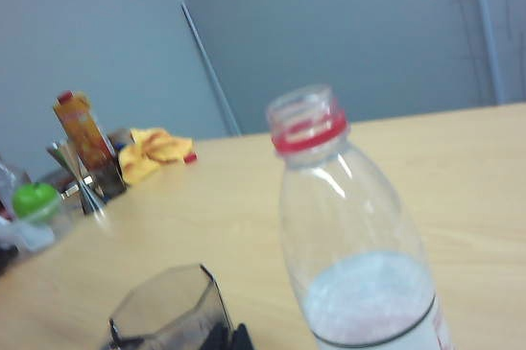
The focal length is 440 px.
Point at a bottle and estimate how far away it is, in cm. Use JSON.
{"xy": [360, 277], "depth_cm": 17.9}
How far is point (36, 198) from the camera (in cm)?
88.2
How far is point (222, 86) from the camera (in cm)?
278.8
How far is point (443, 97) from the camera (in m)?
1.972
